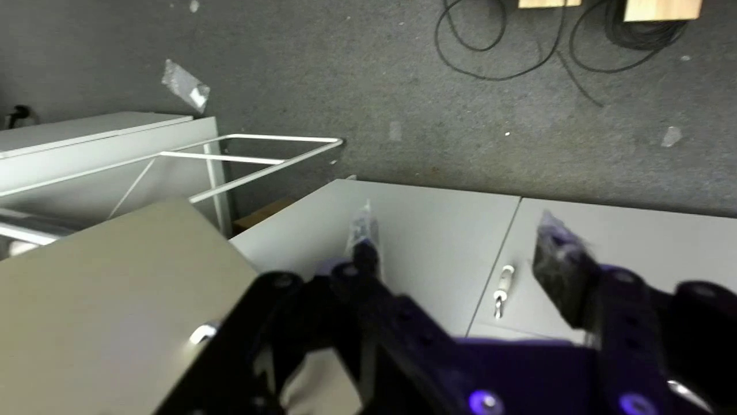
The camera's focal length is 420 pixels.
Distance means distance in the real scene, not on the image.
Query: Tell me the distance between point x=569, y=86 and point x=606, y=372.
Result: About 124.8 centimetres.
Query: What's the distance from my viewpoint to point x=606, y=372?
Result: About 7.6 centimetres.
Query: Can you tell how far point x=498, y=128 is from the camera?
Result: About 127.4 centimetres.
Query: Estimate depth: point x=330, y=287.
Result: About 12.1 centimetres.
